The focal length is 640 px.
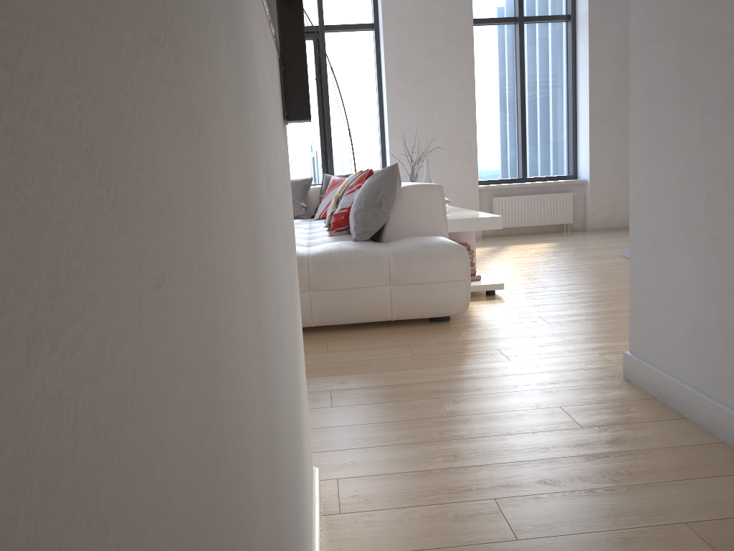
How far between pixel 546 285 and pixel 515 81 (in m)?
4.12

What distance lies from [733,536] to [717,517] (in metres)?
0.07

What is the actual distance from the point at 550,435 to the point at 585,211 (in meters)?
6.10

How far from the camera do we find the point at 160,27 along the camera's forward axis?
0.24 metres

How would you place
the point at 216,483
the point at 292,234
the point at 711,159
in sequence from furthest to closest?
1. the point at 711,159
2. the point at 292,234
3. the point at 216,483

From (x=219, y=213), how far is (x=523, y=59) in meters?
7.71

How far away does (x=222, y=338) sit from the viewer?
0.33 metres

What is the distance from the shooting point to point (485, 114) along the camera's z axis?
7.58 m

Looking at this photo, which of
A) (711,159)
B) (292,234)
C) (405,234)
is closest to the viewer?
(292,234)

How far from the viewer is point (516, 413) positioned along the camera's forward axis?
207cm

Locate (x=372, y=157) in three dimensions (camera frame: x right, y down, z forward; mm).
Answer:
(64, -1400, 7547)

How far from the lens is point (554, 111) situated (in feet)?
25.1

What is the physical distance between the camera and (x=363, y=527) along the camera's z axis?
1.45 meters

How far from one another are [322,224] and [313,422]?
10.1 feet

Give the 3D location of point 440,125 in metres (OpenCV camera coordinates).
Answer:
(0.82, -1.68, 7.09)

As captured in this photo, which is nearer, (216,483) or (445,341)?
(216,483)

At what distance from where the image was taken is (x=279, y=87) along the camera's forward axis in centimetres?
119

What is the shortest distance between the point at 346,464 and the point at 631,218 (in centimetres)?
131

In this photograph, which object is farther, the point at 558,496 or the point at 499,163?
the point at 499,163

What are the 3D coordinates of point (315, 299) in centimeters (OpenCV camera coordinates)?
(-26, 12, 323)

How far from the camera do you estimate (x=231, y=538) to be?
1.04ft

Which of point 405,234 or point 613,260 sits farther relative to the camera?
point 613,260

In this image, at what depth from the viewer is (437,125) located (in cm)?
709
